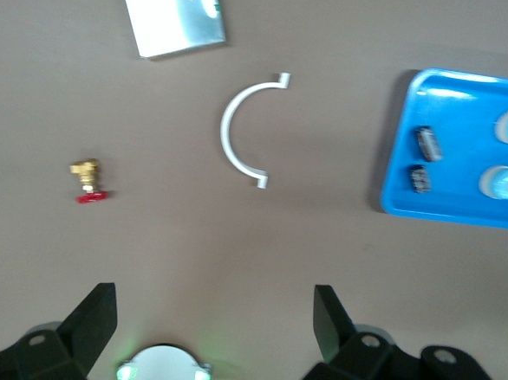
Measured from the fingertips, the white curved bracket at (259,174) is four hundred thirty-five millimetres away.
